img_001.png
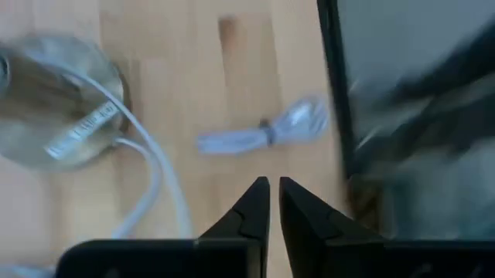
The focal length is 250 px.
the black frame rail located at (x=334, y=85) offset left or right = Right: 62mm.
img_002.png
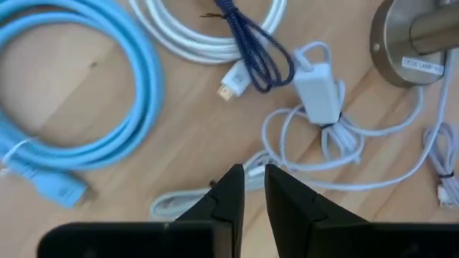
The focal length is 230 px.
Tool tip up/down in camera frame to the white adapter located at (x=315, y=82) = Up.
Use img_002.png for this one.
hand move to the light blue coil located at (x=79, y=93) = Left: 126mm / up: 23mm / forward: 77mm.
